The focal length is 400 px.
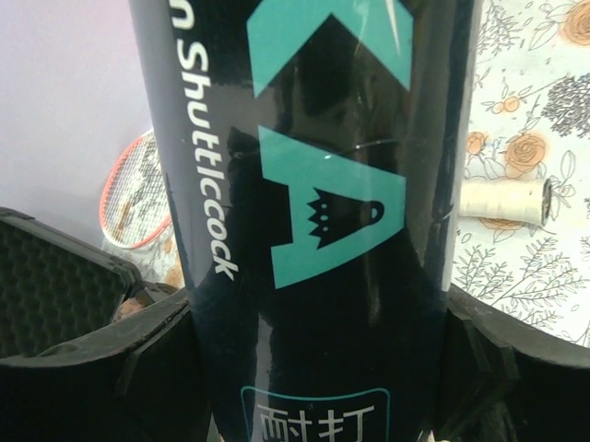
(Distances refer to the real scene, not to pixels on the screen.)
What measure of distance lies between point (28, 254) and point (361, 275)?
556 mm

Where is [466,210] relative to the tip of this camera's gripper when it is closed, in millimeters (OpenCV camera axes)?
(109, -28, 123)

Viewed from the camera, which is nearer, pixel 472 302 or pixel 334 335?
pixel 334 335

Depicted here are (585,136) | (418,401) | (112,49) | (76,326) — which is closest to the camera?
(418,401)

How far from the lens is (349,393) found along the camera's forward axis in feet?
0.266

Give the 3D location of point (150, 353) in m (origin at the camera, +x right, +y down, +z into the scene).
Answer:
(-0.028, 0.026, 0.079)

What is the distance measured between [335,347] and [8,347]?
1.929ft

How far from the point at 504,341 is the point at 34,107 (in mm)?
694

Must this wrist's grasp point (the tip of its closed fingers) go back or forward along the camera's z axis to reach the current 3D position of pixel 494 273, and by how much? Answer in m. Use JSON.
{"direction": "forward", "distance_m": 0.117}

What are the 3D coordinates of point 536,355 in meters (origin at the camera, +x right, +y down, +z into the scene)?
(0.041, 0.023, 0.063)

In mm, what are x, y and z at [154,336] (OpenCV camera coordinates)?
(-29, 24, 84)

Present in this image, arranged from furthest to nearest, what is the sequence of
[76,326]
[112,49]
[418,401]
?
1. [112,49]
2. [76,326]
3. [418,401]

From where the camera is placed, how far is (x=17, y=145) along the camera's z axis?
0.605 metres

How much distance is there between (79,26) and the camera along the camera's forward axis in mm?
602

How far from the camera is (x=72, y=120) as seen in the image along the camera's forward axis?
2.089 feet

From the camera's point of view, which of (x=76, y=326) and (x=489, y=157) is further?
(x=76, y=326)

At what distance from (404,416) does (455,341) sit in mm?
22

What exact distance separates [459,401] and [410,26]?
83mm

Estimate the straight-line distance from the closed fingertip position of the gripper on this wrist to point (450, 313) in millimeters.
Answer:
59

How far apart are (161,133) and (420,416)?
0.286ft

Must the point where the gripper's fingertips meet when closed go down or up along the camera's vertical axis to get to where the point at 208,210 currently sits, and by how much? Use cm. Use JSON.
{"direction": "up", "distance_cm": 2.2}

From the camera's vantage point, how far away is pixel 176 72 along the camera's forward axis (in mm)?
62

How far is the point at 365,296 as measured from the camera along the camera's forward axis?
72mm

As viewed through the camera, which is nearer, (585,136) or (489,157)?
(585,136)

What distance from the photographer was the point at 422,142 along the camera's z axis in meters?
0.063

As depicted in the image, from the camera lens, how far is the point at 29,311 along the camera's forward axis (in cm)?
51.6

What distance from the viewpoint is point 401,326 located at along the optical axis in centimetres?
7.8
